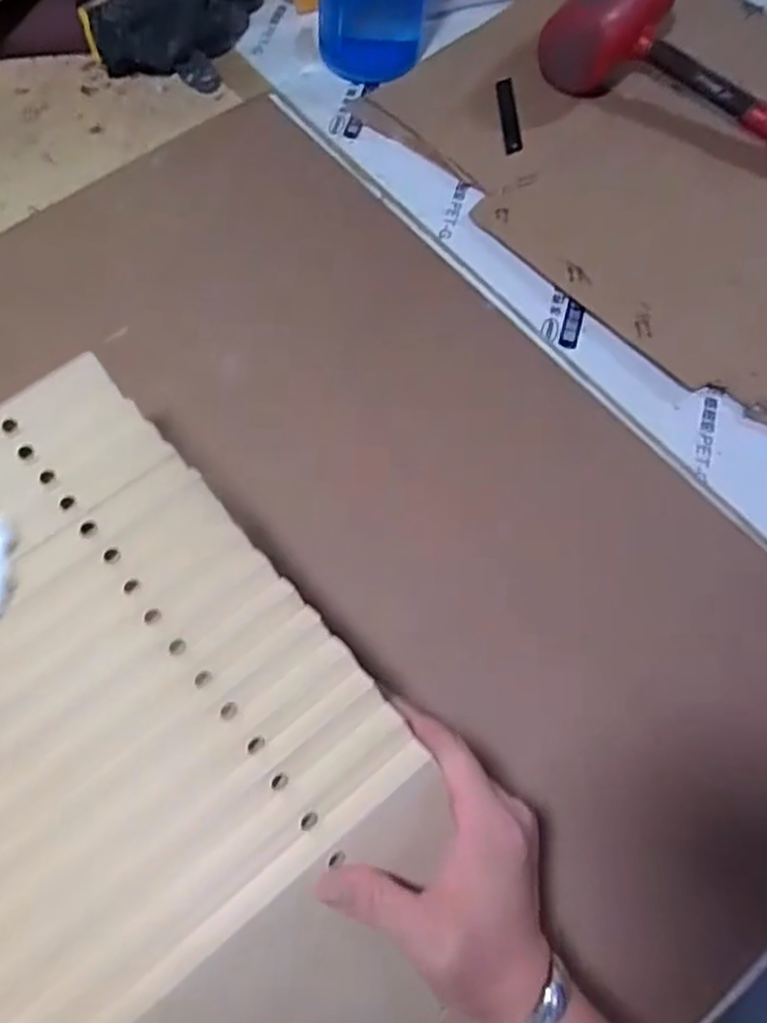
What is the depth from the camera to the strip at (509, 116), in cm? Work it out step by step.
Edge pixels: (502, 79), (515, 154)
Physical size across the line of sight ≈ 7.3 cm
Size in the image = √((515 - 502)² + (154 - 79)²) = 76 px
Focal length ≈ 710 px
Distance from the camera = focal length · physical size / size in the image = 710 · 7.3 / 76 = 68.2 cm
